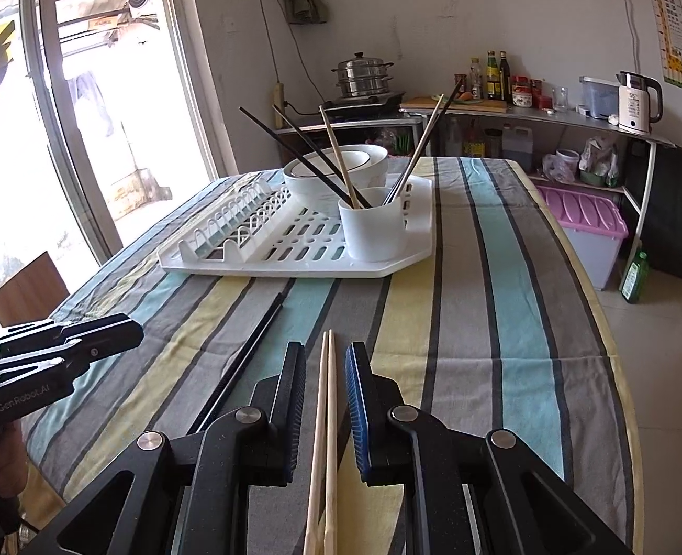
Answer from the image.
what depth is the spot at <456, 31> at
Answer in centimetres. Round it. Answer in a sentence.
Along the camera's viewing axis, the spot at <456, 31> is 118 cm out.
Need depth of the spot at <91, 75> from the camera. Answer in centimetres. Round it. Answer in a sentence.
The spot at <91, 75> sits 169 cm from the camera.
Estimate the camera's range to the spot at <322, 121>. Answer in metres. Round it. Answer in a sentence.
The estimated depth of the spot at <322, 121> from the camera is 1.37 m.
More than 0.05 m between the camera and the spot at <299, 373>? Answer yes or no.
Yes.
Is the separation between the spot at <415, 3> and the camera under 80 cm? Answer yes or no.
No.
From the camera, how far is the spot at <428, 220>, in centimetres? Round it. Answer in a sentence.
The range from the camera to the spot at <428, 220> is 39 cm.
